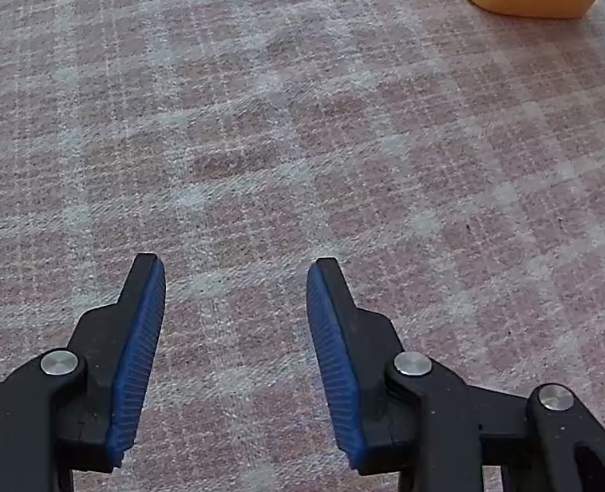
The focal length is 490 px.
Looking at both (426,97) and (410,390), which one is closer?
(410,390)

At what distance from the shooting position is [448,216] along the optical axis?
217mm

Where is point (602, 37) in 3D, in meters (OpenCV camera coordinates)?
(0.226, -0.135, 0.288)

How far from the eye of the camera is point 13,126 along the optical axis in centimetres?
19.8

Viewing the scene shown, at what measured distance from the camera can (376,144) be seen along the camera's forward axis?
0.224 meters

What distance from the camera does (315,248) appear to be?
0.202 metres

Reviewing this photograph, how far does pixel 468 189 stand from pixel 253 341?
0.120 metres

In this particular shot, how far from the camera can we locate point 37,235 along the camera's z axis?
184 millimetres

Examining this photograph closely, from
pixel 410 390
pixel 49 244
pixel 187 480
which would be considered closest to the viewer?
pixel 410 390

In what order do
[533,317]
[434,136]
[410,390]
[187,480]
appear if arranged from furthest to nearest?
[434,136], [533,317], [187,480], [410,390]

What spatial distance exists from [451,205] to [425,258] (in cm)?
3.0

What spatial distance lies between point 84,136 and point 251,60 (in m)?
0.091

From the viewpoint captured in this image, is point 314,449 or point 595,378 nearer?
point 314,449

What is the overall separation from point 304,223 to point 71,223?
9.8cm

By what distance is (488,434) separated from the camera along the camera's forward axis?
0.078m

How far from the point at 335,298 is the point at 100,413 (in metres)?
0.054

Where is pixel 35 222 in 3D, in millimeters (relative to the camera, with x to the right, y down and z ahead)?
(-112, -6, 186)

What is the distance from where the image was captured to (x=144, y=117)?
0.211 metres

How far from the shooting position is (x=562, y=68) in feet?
0.872

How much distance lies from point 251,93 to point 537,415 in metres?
0.190

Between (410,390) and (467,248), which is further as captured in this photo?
(467,248)

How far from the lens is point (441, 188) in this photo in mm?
221

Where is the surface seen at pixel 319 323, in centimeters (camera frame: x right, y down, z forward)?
(0.4, 1.8, 11.2)
